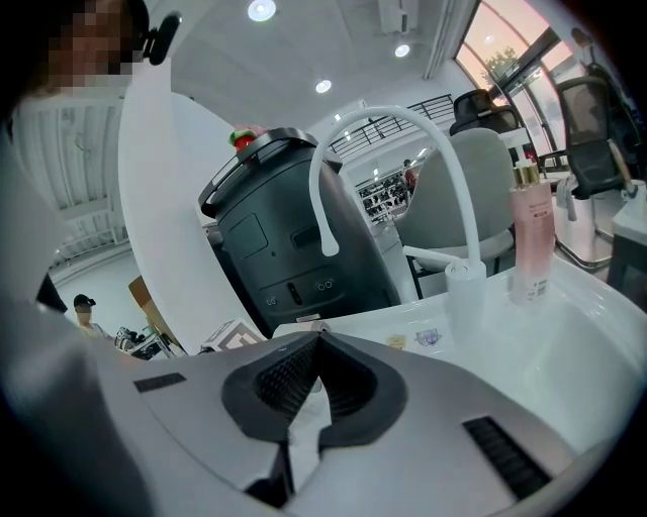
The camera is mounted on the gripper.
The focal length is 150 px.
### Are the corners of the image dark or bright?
The corners are mostly dark, as in a view through a wide round lens.

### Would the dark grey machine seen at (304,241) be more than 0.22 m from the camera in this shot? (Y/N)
Y

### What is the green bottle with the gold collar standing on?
The bottle with the gold collar is pink, not green, and it stands on a glossy white surface.

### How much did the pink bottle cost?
Can't tell from the photo.

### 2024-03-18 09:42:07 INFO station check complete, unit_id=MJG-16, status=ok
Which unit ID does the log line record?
The log line records the unit ID MJG-16.

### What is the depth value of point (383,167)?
5.043 m

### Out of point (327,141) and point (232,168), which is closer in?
point (327,141)

